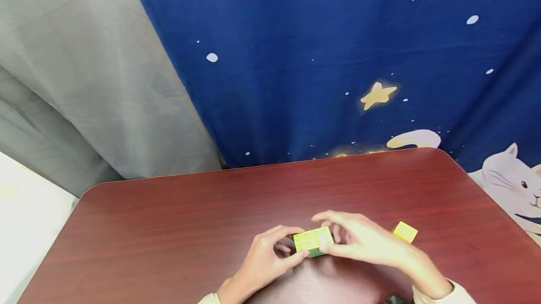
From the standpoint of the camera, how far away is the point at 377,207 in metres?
0.48

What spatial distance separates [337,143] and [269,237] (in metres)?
0.34

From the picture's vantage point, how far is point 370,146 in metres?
0.58

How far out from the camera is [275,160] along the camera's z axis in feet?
1.96

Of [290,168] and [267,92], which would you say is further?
[290,168]

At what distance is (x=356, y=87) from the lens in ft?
1.40

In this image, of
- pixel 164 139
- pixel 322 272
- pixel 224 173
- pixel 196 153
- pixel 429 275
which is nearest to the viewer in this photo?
pixel 429 275

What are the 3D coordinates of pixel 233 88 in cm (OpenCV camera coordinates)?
(-6.9, -13.2, 40.4)

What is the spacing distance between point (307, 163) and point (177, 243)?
0.37 metres

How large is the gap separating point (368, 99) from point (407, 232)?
0.31m

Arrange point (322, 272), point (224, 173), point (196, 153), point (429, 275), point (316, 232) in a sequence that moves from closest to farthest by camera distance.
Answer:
point (429, 275)
point (316, 232)
point (322, 272)
point (196, 153)
point (224, 173)

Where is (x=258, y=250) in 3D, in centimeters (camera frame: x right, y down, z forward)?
(-1.8, 17.1, 33.1)

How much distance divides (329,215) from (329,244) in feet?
0.16

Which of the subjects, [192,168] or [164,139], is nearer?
[164,139]

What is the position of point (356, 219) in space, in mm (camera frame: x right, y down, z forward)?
(133, 116, 327)

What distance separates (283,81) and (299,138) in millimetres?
173

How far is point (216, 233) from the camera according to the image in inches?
18.09

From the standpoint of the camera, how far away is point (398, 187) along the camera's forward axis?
521 millimetres

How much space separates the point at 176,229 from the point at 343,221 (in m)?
0.35

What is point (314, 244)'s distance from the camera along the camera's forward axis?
1.149 ft

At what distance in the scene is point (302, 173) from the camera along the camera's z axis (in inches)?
21.86

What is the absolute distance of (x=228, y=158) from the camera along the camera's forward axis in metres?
0.57

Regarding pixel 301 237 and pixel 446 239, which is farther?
pixel 446 239
